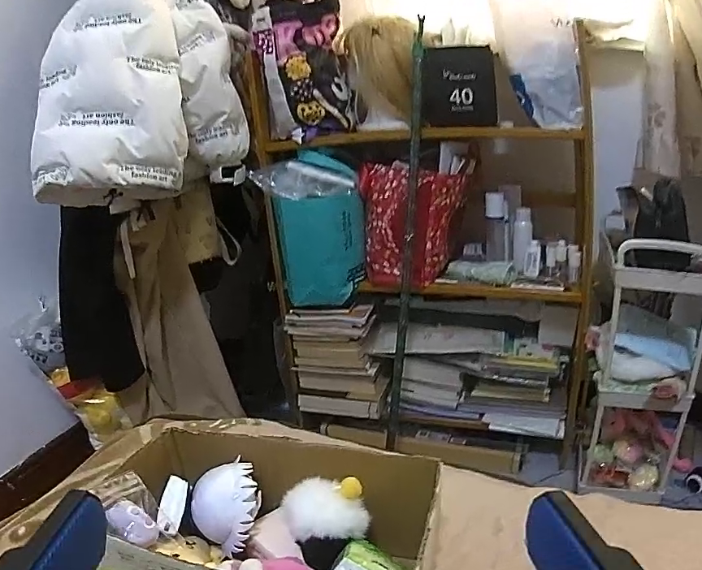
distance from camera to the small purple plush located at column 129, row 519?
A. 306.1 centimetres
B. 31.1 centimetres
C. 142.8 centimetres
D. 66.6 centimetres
B.
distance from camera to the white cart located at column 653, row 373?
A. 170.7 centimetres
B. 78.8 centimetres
B.
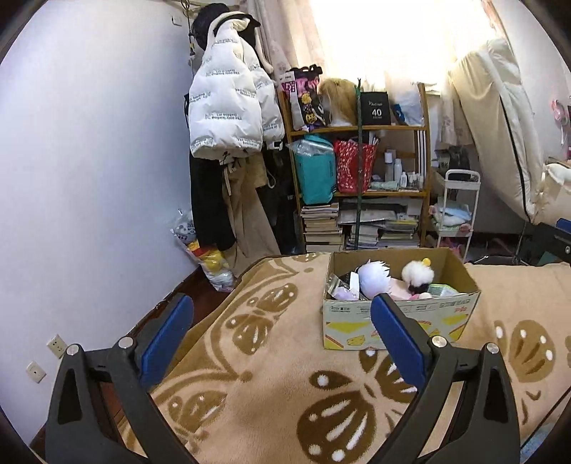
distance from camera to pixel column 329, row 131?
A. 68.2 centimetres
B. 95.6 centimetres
B.
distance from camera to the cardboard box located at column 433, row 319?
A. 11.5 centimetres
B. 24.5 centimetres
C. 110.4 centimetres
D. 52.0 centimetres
B.
